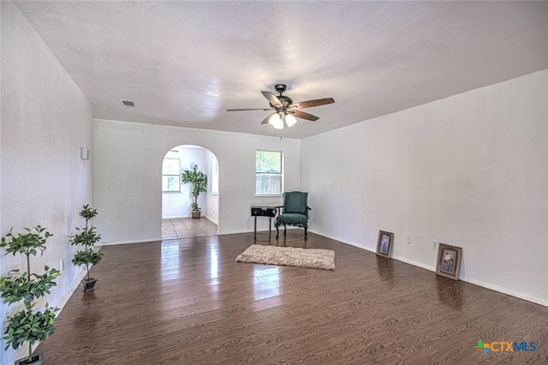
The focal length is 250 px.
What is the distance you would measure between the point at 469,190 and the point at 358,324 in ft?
7.69

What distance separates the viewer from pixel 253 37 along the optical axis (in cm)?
205

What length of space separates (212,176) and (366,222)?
17.6 feet

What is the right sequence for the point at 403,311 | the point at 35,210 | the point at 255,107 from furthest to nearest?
1. the point at 255,107
2. the point at 403,311
3. the point at 35,210

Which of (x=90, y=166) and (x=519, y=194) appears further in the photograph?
(x=90, y=166)

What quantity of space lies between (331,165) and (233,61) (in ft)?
12.4

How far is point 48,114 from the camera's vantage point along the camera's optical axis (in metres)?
2.27

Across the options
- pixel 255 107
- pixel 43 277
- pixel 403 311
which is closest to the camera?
pixel 43 277

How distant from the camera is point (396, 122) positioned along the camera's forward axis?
4250 millimetres

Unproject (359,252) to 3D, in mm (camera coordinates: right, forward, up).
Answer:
(1565, 4637, -1282)

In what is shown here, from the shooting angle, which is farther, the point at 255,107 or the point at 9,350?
the point at 255,107

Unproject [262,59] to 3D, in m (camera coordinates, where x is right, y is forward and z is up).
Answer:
(-0.11, 2.43, 1.18)

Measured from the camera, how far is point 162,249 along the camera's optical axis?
15.5 feet

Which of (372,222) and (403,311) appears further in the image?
(372,222)

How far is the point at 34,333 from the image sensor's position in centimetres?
149

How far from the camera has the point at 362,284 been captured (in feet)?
10.5

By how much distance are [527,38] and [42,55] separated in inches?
159

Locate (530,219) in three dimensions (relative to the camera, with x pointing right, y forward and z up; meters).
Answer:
(2.79, 2.74, -0.40)

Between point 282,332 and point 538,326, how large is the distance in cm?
230

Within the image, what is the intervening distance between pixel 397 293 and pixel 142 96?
4168 mm

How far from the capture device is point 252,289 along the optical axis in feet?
9.82

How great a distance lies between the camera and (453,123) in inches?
136

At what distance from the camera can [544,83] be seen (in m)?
2.64
